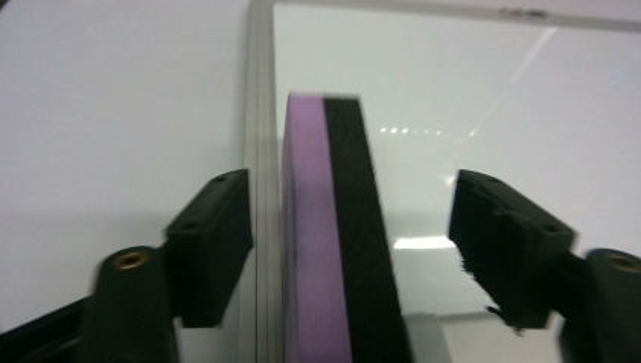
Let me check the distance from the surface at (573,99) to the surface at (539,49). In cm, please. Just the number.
5.9

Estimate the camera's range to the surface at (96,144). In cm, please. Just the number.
17.1

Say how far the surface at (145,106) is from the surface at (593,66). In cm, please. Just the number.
33.5

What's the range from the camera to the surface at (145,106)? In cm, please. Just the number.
18.9

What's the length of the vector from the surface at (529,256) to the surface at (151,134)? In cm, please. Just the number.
17.9

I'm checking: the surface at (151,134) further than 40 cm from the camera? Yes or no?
no

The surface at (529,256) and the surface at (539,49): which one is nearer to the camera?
surface at (529,256)

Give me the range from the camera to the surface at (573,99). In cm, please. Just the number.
23.8

